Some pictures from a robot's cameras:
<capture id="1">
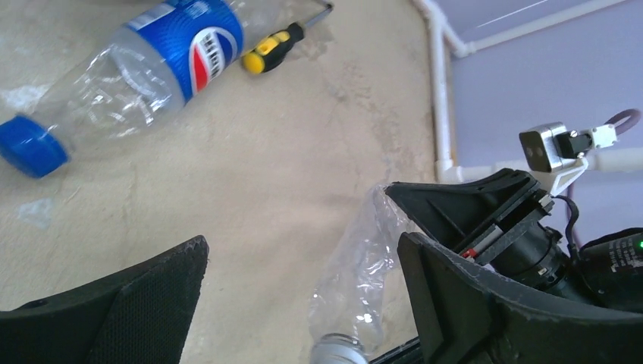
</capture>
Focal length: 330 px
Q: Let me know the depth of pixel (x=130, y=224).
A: Roughly 23.0 cm.
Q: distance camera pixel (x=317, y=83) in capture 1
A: Roughly 41.0 cm.
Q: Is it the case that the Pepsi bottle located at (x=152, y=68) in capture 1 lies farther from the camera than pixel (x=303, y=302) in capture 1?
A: No.
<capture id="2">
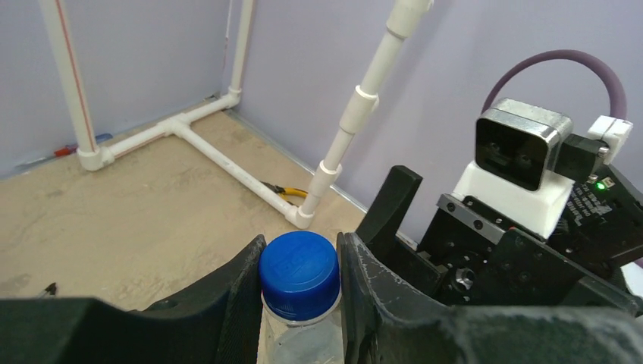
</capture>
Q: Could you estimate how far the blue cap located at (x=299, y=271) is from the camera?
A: Roughly 11.5 cm.
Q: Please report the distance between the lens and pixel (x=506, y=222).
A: Roughly 18.6 cm.
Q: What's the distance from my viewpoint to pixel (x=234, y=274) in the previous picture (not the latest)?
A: Roughly 29.2 cm.
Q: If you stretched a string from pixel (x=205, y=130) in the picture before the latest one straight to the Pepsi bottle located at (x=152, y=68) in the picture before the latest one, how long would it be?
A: Roughly 9.2 cm.
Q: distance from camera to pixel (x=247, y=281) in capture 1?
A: Roughly 30.1 cm.
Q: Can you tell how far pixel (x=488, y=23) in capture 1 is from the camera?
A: Roughly 84.5 cm.
